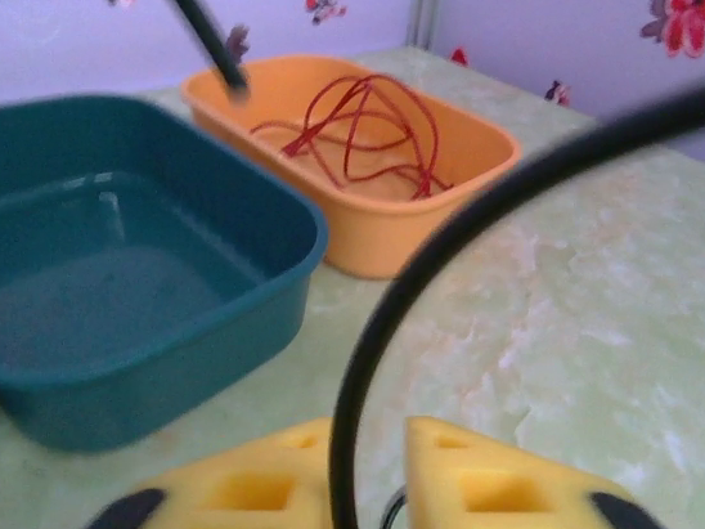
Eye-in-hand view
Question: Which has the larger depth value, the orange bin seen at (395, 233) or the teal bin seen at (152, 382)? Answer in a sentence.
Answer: Of the orange bin seen at (395, 233) and the teal bin seen at (152, 382), the one farther from the camera is the orange bin.

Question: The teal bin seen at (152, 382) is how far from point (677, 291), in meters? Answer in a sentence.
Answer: The actual distance between point (677, 291) and the teal bin seen at (152, 382) is close to 0.332 meters.

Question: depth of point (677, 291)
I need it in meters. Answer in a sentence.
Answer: The depth of point (677, 291) is 0.337 meters.

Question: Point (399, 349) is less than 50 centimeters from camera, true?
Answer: Yes.

